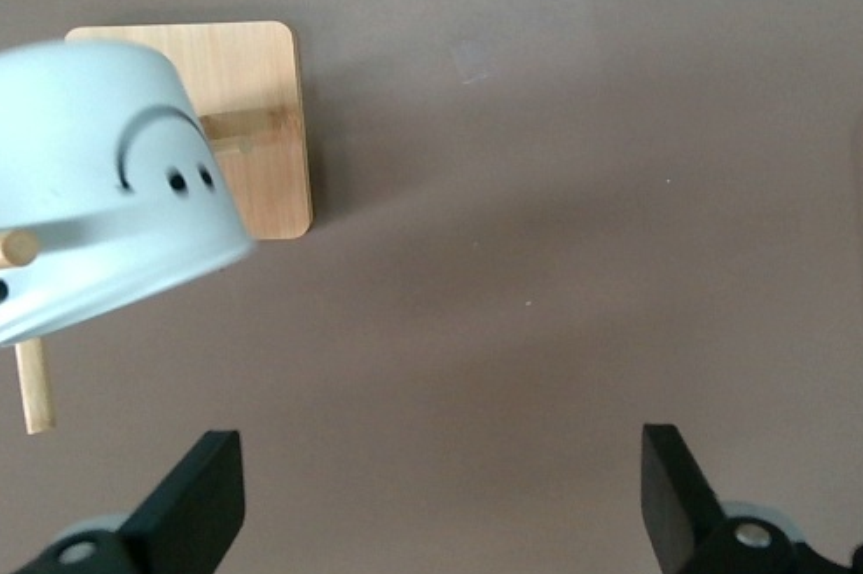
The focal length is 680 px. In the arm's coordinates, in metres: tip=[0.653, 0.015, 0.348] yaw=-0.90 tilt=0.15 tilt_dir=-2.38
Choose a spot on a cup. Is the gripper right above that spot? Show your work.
Cup: at (74, 143)
Going straight down, the gripper lands at: (468, 159)
Offset right in the image ≈ -0.123 m
Offset up in the image ≈ 0.065 m
Image right, in the arm's axes = (cos(yaw), sin(yaw)) = (cos(-0.90), sin(-0.90)) = (0.622, -0.783)
Image up, in the arm's axes = (-sin(yaw), cos(yaw)) = (0.783, 0.622)
Move = offset right × image right + offset up × image up = -0.123 × (0.622, -0.783) + 0.065 × (0.783, 0.622) = (-0.026, 0.137) m
New position = tip + move = (0.653, 0.015) + (-0.026, 0.137) = (0.627, 0.152) m
Distance to move = √((-0.026)² + 0.137²) = 0.139 m
Lined up (within 0.02 m)? 0.139 ≥ 0.02, so no
